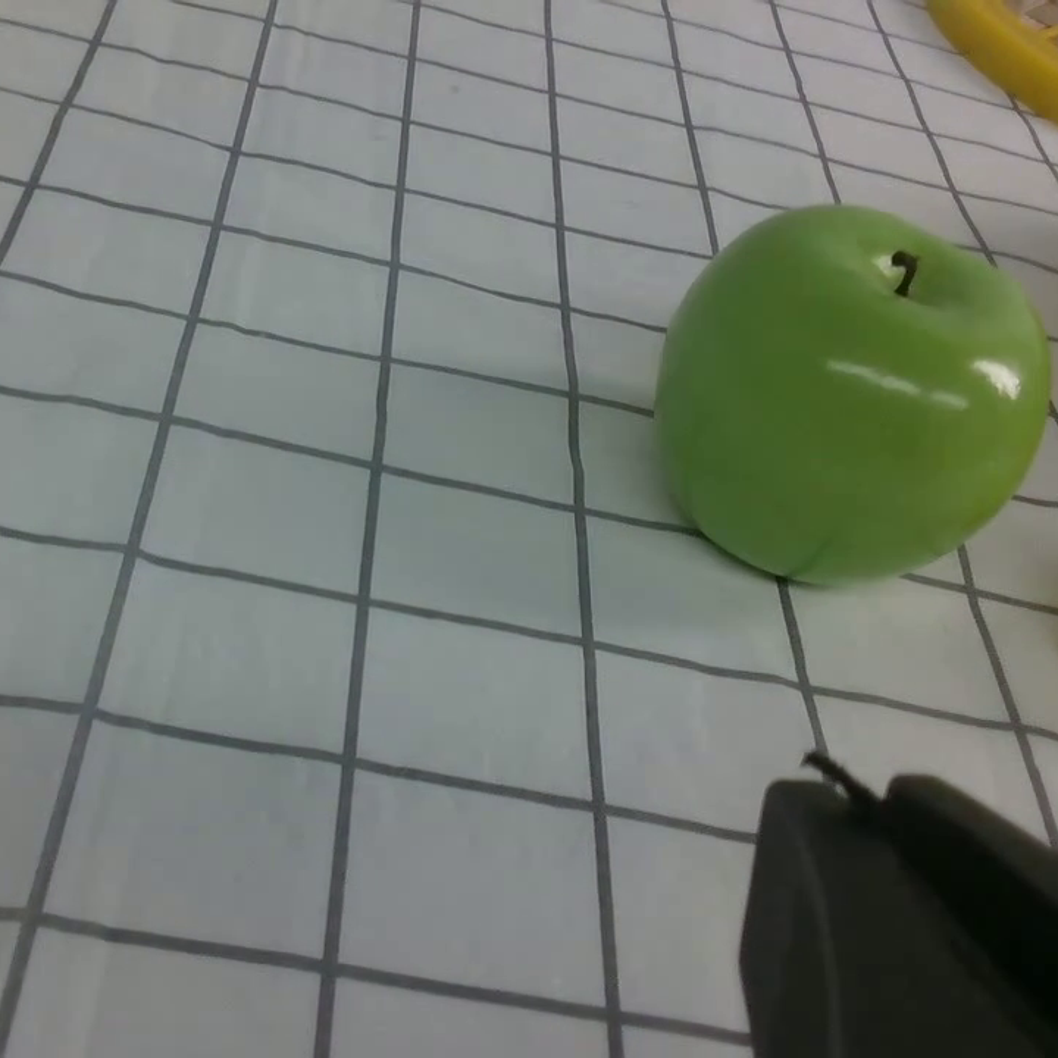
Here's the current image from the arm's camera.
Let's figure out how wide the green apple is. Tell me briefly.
Approximately 7.8 cm.
